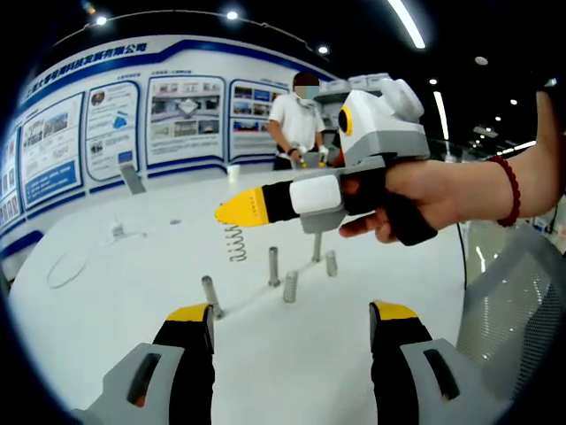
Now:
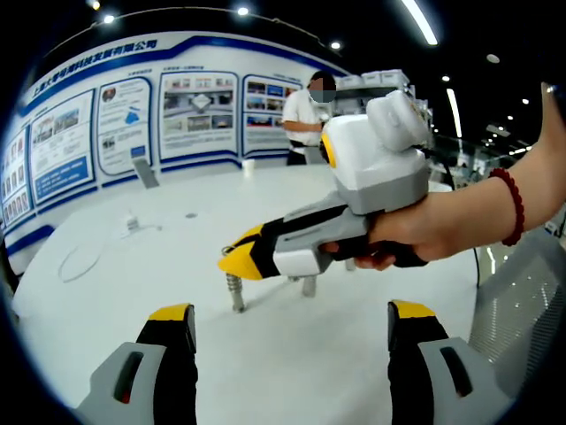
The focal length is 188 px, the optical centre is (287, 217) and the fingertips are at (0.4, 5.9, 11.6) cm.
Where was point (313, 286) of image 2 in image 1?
[293, 292]
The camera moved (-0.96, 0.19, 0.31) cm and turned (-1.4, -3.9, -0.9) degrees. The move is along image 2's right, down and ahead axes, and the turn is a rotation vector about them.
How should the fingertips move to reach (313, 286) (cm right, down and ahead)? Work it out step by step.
In image 1: (293, 292)
Lens distortion: small
Without the rotation = (293, 292) rotated by (1.4, 3.9, 0.9) degrees = (305, 287)
Disparity in x = 305 - 313 = -8 px, too small to triangulate
Depth ≈ 23.1 cm
Right of the camera ≈ 3.3 cm
Down from the camera ≈ 9.0 cm
From the fingertips = (right, down, depth) - fingertips = (3.3, 9.0, 23.1) - (0.4, 5.9, 11.6) = (2.9, 3.1, 11.5) cm
Would the fingertips close on that exact spot? no
